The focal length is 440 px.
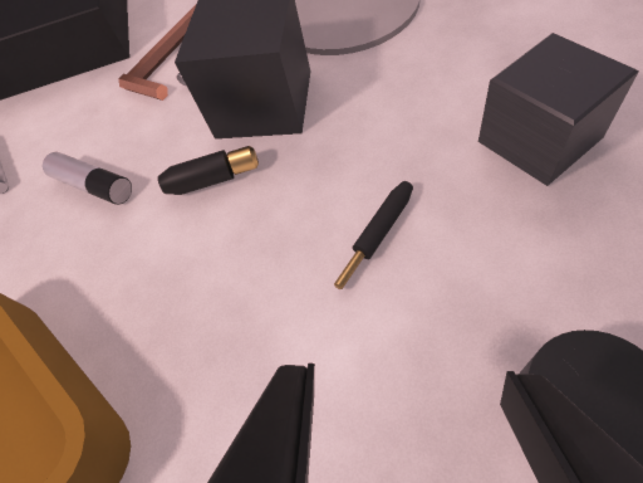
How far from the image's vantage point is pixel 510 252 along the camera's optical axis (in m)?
0.173

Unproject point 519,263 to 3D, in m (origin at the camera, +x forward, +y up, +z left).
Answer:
(0.170, -0.009, -0.077)

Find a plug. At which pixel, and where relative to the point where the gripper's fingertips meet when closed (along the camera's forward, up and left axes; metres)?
(377,229), offset (0.083, 0.036, -0.004)

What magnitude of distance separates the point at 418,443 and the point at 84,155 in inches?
8.85

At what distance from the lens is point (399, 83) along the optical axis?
23.2cm

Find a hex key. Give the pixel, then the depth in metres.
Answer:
(155, 62), 0.271 metres

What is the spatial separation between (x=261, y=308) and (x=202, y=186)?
71 millimetres

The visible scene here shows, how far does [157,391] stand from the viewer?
0.168 m

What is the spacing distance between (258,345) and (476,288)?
0.286 ft

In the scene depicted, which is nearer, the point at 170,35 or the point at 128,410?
the point at 128,410

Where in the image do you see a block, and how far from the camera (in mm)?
(553, 106), 159 mm

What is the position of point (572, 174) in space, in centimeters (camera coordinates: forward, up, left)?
(18.6, 2.9, -10.7)

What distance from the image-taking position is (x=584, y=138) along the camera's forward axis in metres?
0.174

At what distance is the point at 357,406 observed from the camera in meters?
0.153

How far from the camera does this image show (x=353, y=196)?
19.9 cm

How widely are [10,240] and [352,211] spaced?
0.174 metres

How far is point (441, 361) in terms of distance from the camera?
0.511 ft

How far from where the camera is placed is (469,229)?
0.181m

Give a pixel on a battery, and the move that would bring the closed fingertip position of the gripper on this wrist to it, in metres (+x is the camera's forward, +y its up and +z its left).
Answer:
(87,177), offset (0.120, 0.062, 0.134)

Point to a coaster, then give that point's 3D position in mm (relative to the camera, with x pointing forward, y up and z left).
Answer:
(352, 23), at (259, 129, -18)

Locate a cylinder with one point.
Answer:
(598, 381)

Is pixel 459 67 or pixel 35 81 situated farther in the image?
pixel 35 81
